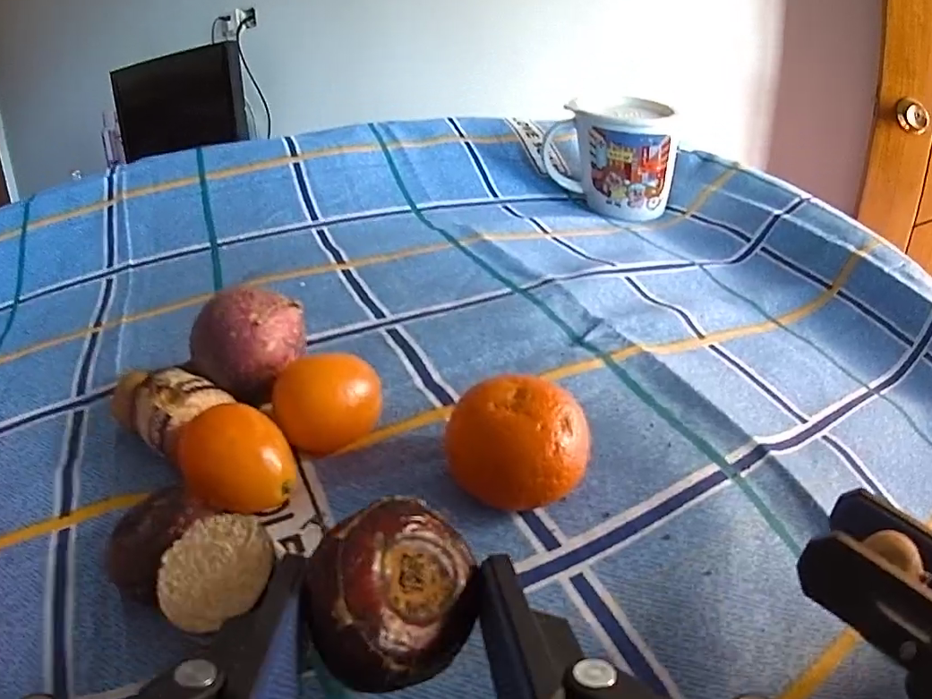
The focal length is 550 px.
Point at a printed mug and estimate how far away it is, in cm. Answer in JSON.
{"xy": [627, 137], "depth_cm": 35.5}
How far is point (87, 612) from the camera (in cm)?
14.3
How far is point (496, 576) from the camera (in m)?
0.108
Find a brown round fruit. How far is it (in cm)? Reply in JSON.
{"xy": [389, 605], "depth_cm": 10.1}
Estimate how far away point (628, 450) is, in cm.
19.1
